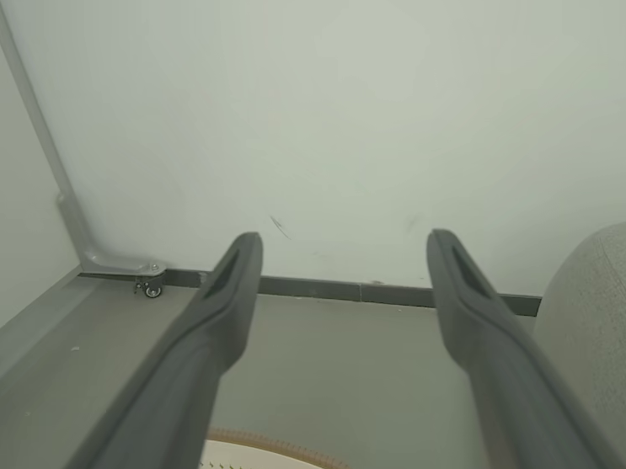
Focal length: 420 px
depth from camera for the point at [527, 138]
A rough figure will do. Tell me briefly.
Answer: 64 cm.
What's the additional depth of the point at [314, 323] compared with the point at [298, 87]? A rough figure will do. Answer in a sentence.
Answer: The gap is 16 cm.
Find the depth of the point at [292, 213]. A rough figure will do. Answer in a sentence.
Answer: It's about 83 cm away.
